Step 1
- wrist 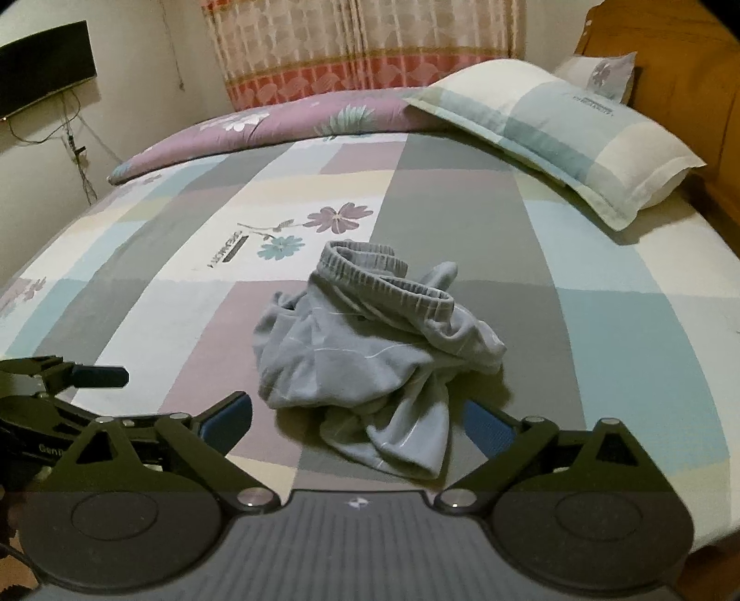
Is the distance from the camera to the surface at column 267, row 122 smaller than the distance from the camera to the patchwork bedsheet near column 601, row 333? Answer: no
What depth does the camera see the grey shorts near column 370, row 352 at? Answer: Close to 25.2 centimeters.
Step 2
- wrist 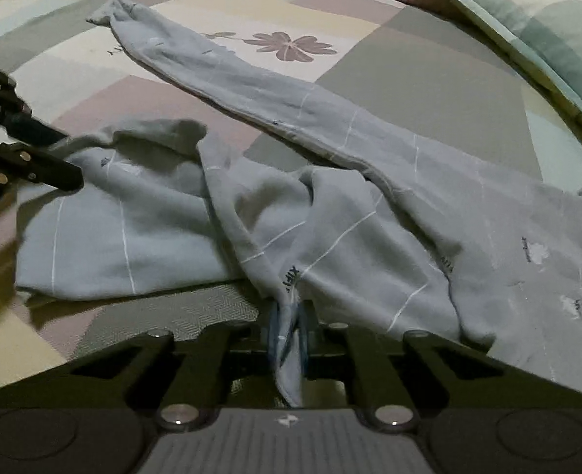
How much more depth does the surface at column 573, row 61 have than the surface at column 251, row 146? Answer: 11.6 centimeters, approximately.
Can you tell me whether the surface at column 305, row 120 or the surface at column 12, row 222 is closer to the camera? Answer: The surface at column 12, row 222 is in front.
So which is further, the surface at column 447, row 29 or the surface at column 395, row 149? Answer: The surface at column 447, row 29 sits farther back.
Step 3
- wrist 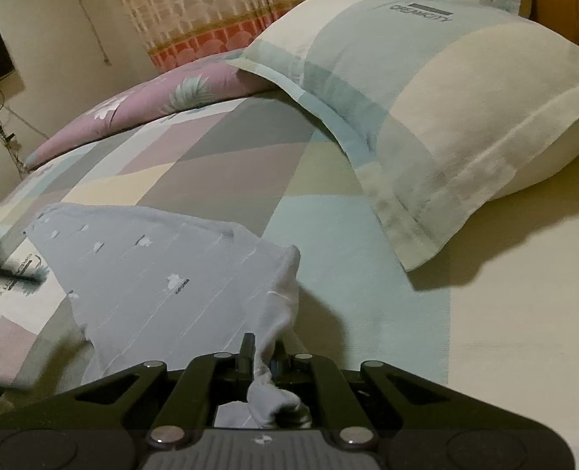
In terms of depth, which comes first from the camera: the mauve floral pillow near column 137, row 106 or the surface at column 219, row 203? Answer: The closer one is the surface at column 219, row 203.
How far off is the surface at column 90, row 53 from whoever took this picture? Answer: It's 199.8 centimeters away.
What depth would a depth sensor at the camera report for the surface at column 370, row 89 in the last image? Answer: It's roughly 28.5 centimeters from the lens.
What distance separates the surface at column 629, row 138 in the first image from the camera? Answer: Depth: 39.9 centimeters.
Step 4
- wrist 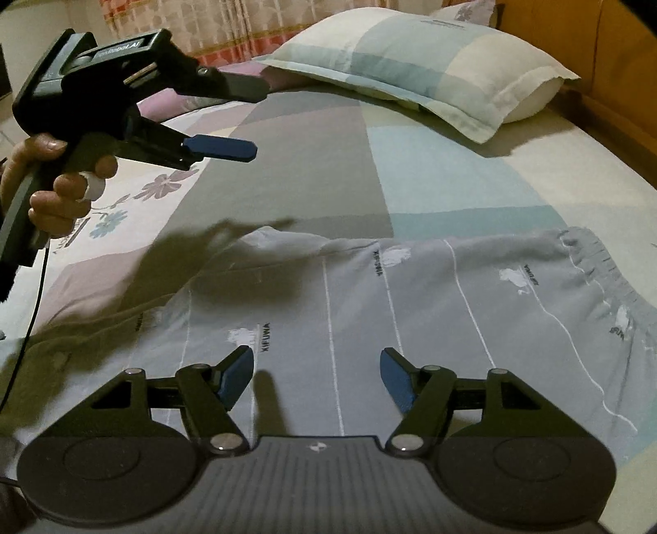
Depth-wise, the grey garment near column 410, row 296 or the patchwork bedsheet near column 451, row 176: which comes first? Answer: The grey garment sits closer.
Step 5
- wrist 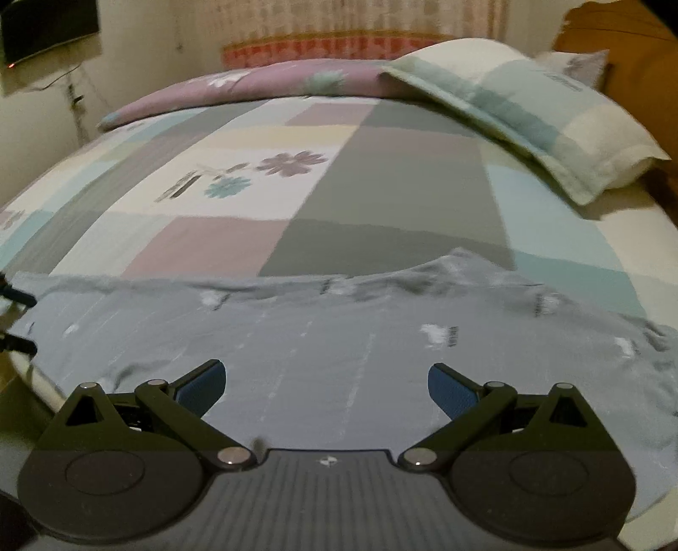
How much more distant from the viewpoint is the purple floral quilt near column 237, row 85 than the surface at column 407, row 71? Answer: It's 19.2 centimeters farther away.
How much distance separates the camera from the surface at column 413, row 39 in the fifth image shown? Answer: 170.5 centimeters from the camera.
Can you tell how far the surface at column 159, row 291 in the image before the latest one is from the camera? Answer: Estimated at 23.9 centimeters.
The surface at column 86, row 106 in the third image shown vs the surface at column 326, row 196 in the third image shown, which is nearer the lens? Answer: The surface at column 326, row 196 in the third image shown, it seems.
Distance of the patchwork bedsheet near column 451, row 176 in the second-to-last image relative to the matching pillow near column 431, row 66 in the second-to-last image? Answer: I get 22.5 centimeters.
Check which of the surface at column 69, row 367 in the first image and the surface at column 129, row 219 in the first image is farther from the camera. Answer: The surface at column 129, row 219 in the first image, it's more distant.
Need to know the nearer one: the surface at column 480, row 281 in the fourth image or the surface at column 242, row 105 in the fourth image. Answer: The surface at column 480, row 281 in the fourth image is in front.
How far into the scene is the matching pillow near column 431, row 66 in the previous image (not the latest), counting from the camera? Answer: I'd say 35.6 centimeters.
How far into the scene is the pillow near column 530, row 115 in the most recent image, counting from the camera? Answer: Estimated at 40.7 centimeters.
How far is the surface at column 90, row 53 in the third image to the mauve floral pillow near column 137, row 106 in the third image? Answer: Best guess: 199.6 centimeters.
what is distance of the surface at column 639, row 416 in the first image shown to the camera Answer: It's about 22.9 centimeters away.
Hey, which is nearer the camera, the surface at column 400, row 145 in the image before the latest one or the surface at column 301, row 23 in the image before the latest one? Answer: Looks like the surface at column 400, row 145 in the image before the latest one.
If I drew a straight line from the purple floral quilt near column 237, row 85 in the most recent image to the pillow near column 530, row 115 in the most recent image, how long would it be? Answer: 89.5 centimeters or so.
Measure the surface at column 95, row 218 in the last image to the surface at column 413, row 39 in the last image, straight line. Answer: Just about 237.3 centimeters.
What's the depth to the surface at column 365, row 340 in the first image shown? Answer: Estimated at 25.7 centimeters.
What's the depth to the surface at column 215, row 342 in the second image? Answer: Estimated at 8.6 centimeters.
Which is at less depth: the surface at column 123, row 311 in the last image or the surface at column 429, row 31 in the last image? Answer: The surface at column 123, row 311 in the last image.
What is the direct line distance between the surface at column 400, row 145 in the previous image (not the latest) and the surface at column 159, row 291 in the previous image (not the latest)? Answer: Looks like 33.2 centimeters.
